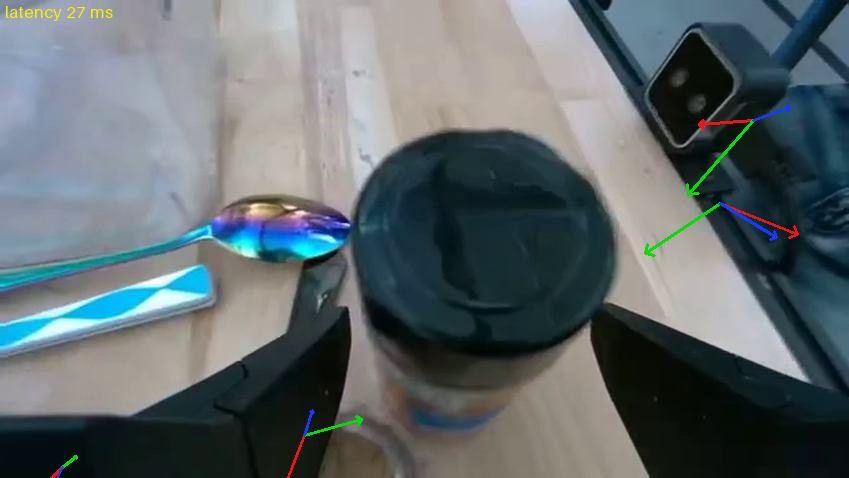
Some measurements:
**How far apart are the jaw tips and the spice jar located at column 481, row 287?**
4.2 centimeters

